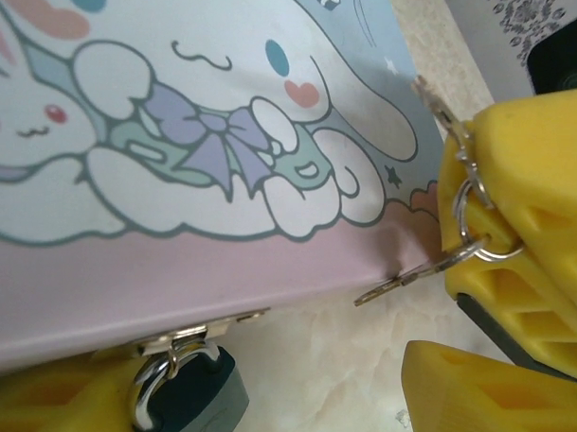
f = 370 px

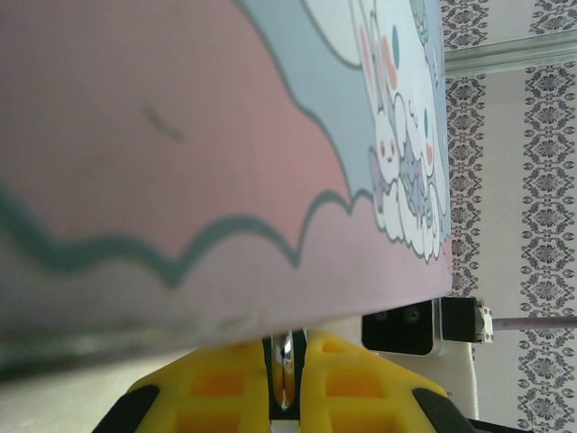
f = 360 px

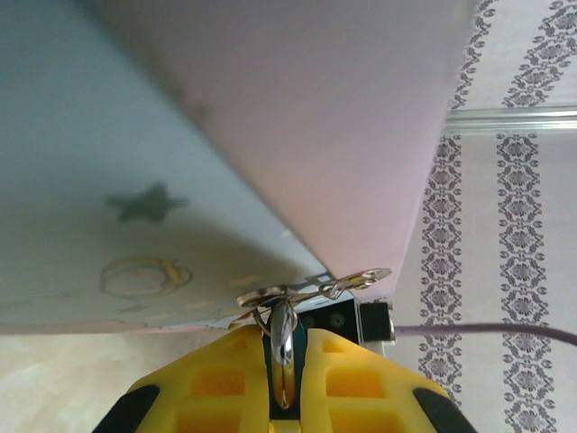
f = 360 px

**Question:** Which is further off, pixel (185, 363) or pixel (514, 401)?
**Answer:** Pixel (514, 401)

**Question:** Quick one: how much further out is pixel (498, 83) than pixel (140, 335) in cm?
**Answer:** 45.6 centimetres

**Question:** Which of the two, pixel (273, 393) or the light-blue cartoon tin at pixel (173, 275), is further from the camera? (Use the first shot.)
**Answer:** Pixel (273, 393)

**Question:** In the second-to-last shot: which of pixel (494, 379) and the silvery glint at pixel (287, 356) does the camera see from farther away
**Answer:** Pixel (494, 379)

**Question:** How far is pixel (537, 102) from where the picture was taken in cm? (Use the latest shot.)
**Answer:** 66.2 centimetres

